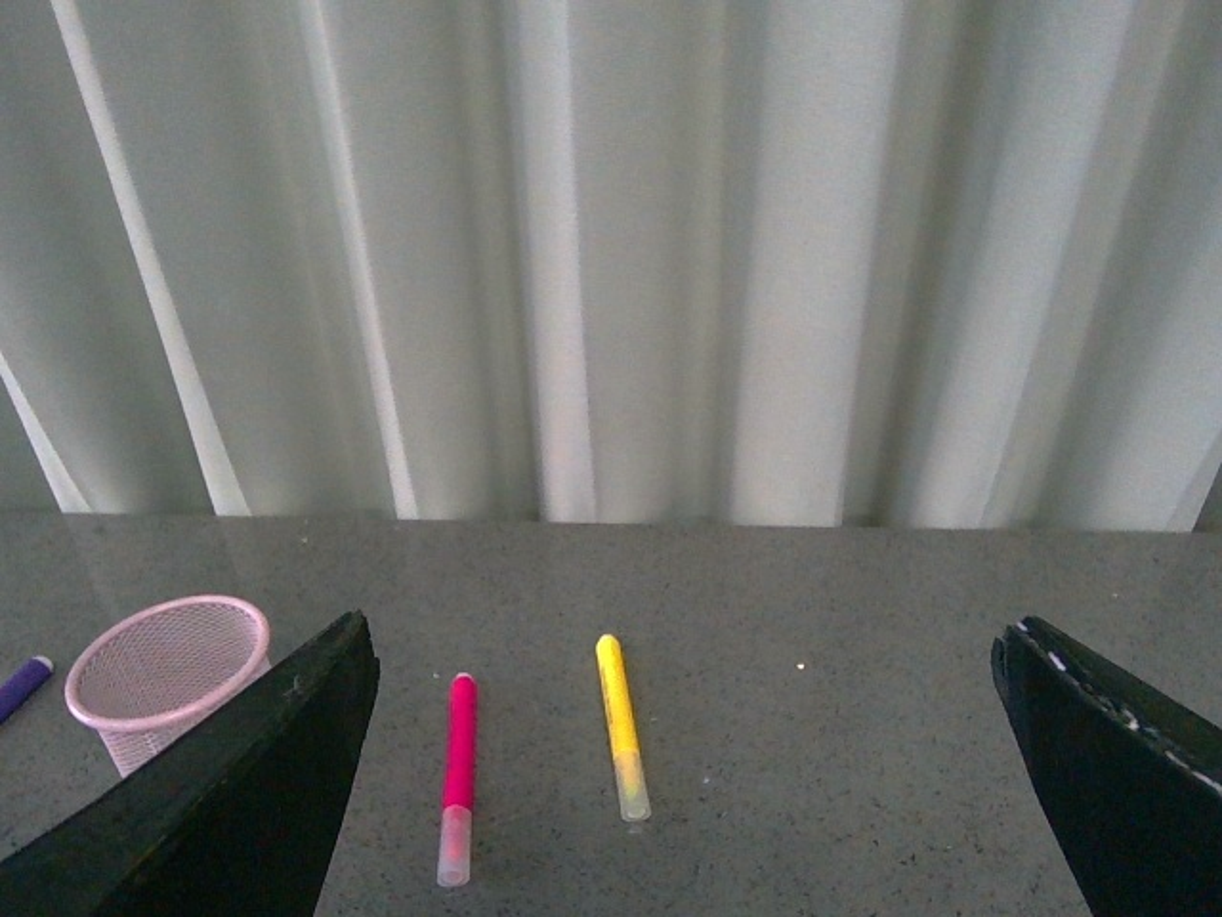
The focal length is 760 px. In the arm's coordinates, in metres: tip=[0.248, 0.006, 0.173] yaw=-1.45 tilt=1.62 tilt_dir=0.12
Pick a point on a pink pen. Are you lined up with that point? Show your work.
Pink pen: at (459, 763)
Going straight down, the gripper lands: below the picture
Gap right in the picture ≈ -0.101 m
Gap up in the picture ≈ 0.222 m
Picture right, in the arm's axes = (cos(yaw), sin(yaw)) = (cos(-1.45), sin(-1.45)) = (0.121, -0.993)
Picture up, in the arm's axes = (-sin(yaw), cos(yaw)) = (0.993, 0.121)
Move = gap right · picture right + gap up · picture up = -0.101 · (0.121, -0.993) + 0.222 · (0.993, 0.121) = (0.208, 0.127) m
Target = tip + move = (0.248, 0.006) + (0.208, 0.127) = (0.456, 0.133) m
Length of the move = √(0.208² + 0.127²) = 0.244 m
Lined up (within 0.02 m)? 0.244 ≥ 0.02, so no
